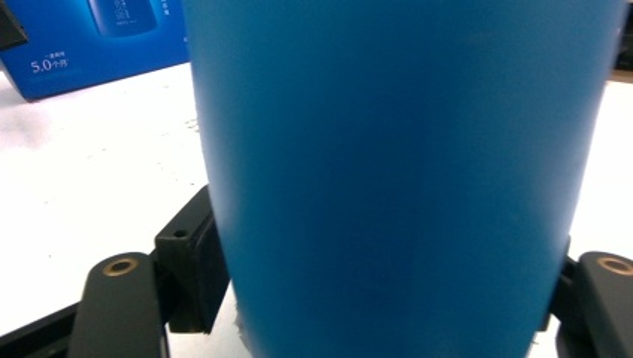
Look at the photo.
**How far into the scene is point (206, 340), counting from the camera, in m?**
Point (206, 340) sits about 0.112 m away.

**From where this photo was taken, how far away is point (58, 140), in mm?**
Estimated at 258 mm.

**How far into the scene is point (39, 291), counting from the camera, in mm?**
Somewhere near 134 mm.

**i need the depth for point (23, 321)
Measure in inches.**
It's 4.8 in away.

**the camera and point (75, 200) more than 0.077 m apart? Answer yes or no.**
yes

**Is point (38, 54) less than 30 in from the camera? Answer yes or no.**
yes

